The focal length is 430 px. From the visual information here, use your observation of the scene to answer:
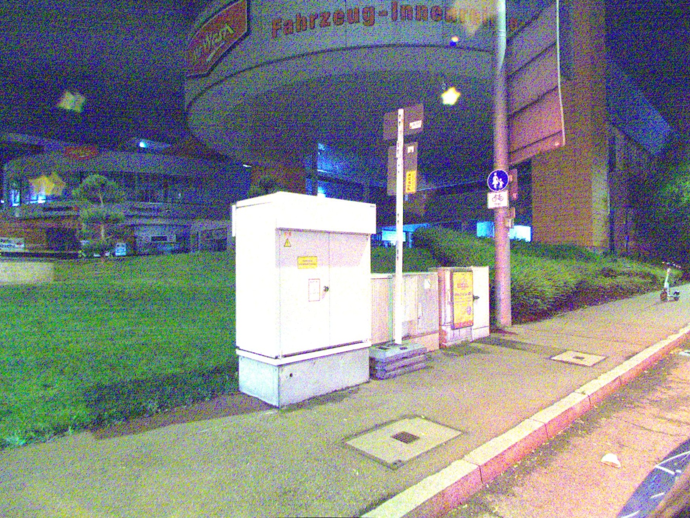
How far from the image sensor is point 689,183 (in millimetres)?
29722

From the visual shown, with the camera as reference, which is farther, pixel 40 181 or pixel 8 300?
pixel 40 181

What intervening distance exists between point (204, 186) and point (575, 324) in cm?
4814

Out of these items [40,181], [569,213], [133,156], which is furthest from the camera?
[40,181]

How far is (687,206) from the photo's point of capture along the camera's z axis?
29297 millimetres

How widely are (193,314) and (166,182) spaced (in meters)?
46.5

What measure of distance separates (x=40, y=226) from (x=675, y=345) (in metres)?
65.4

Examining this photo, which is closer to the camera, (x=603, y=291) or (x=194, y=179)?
(x=603, y=291)

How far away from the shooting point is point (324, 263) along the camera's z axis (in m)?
4.26

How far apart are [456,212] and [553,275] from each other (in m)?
36.8

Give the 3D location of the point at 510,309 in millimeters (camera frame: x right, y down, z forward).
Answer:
(3220, 941, 8537)

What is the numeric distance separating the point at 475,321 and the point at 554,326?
2310 mm

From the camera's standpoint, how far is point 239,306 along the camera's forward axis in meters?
4.27

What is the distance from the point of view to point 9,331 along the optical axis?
4.67 meters

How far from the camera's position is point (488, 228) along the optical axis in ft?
217

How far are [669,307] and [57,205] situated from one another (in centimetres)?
5378

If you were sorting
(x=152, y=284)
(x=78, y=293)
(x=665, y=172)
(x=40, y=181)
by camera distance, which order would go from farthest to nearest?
(x=40, y=181) → (x=665, y=172) → (x=152, y=284) → (x=78, y=293)

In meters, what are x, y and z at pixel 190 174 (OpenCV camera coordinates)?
(-18.29, -9.60, 49.62)

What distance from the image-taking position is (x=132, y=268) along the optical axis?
10.6 metres

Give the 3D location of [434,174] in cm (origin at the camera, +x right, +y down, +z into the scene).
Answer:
(1071, -984, 5210)

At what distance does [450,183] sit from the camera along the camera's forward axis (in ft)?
191

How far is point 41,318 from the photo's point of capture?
516cm
